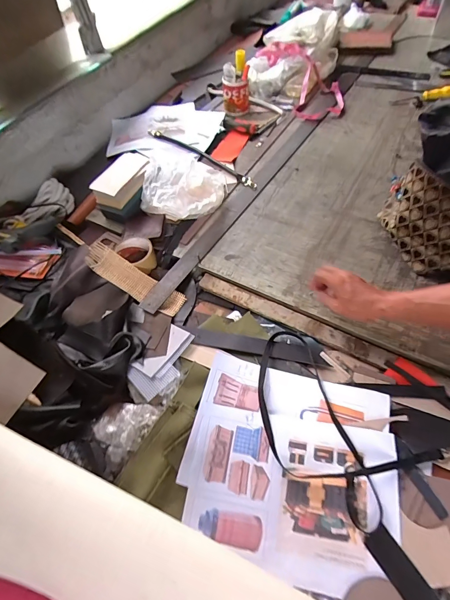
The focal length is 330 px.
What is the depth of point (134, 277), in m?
0.705
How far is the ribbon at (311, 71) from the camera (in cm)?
111.0
